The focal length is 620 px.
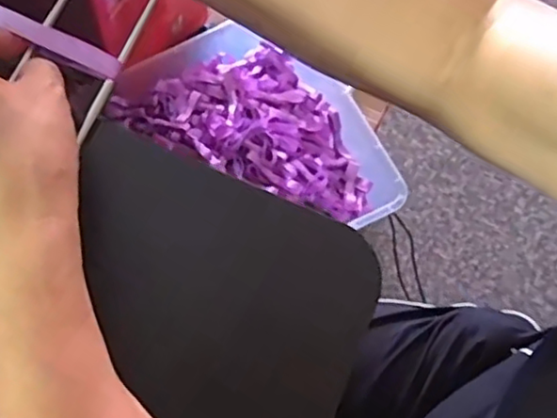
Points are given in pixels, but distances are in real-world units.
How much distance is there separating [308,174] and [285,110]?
0.087 m

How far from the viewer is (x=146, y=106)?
75.3cm

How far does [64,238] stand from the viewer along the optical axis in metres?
0.256

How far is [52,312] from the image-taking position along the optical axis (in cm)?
24.0

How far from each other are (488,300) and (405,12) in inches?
34.28

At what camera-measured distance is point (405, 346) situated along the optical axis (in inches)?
20.21

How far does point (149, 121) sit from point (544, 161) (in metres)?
0.509

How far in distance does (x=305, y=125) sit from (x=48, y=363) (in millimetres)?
575

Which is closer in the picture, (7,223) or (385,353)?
(7,223)

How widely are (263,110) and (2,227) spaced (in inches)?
21.00

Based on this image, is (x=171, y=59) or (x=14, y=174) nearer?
(x=14, y=174)

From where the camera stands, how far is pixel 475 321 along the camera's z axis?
52.1 cm

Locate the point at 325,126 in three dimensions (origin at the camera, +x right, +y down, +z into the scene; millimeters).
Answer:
(55, -100, 770)

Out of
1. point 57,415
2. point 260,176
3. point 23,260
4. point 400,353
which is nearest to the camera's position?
point 57,415

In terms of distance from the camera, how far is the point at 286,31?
383 mm

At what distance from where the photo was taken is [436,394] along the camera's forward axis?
49.5 cm

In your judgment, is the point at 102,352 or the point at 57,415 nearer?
the point at 57,415

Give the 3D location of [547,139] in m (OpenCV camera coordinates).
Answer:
(0.132, -0.034, 0.322)

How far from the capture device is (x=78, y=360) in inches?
9.47

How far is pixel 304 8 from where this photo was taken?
0.368 m

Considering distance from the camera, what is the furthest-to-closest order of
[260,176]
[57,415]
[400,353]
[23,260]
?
[260,176]
[400,353]
[23,260]
[57,415]

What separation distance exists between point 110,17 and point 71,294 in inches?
18.48

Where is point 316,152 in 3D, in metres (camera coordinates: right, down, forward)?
(0.045, -0.068, 0.767)
